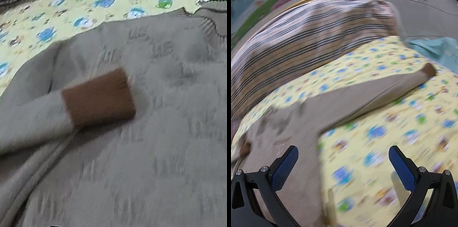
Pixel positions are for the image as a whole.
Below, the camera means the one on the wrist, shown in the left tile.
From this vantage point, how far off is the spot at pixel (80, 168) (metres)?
0.212 metres
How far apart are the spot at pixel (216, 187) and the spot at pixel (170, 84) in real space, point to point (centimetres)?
12.2 centimetres
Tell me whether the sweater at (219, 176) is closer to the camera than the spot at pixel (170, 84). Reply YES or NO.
YES
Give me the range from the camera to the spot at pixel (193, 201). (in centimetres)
17.2 centimetres
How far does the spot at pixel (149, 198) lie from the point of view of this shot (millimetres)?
181 millimetres
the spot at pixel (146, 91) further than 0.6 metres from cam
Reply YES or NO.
NO
